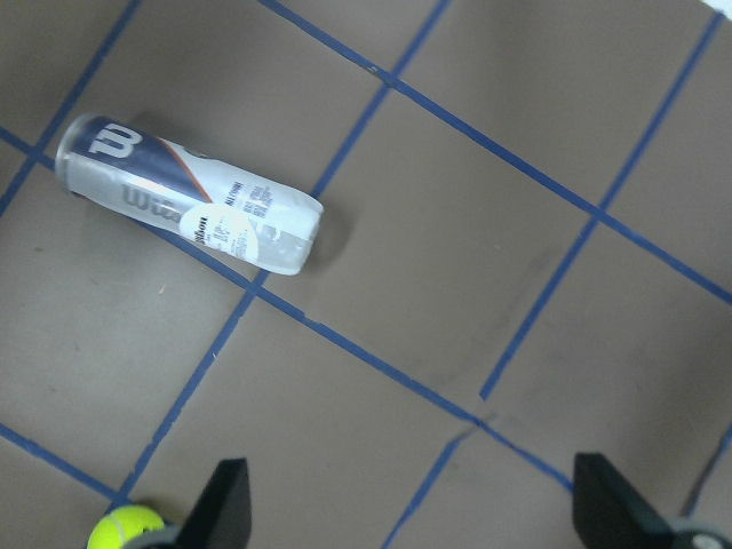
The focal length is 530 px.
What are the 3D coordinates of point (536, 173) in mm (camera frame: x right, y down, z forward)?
(165, -101, 518)

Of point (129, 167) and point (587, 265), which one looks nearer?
point (129, 167)

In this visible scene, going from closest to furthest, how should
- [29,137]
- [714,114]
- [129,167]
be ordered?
[129,167] < [29,137] < [714,114]

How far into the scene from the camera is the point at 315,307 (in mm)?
507

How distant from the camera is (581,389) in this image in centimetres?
52.2

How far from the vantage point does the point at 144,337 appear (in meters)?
0.498

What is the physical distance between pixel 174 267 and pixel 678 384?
506 millimetres

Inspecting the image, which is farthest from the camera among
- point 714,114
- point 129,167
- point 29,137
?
point 714,114

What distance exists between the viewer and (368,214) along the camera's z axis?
0.509 meters

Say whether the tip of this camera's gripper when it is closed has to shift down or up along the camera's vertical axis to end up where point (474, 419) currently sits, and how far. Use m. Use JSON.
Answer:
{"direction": "down", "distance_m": 0.081}

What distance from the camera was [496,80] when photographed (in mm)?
515

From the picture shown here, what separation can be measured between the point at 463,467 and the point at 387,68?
39.3cm

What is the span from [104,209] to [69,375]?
0.519ft

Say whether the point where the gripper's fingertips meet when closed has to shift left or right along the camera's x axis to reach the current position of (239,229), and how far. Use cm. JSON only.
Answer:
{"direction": "left", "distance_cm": 11.6}

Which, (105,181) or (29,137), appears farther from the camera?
(29,137)

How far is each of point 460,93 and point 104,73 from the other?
336mm

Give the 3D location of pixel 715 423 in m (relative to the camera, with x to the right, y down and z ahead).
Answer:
(0.349, 0.148, 0.531)

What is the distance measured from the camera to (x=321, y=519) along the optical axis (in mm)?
509

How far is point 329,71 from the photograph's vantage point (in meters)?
0.506

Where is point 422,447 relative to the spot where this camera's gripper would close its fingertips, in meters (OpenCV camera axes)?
(0.041, 0.108, 0.353)

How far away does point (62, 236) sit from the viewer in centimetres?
49.3

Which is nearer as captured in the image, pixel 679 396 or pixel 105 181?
pixel 105 181

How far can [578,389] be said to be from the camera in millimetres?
522

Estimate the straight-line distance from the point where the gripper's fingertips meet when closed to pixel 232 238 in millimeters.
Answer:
317

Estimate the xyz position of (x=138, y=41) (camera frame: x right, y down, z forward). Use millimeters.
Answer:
(-214, -220, 496)

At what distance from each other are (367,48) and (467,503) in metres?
0.450

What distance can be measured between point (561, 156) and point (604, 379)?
22.4cm
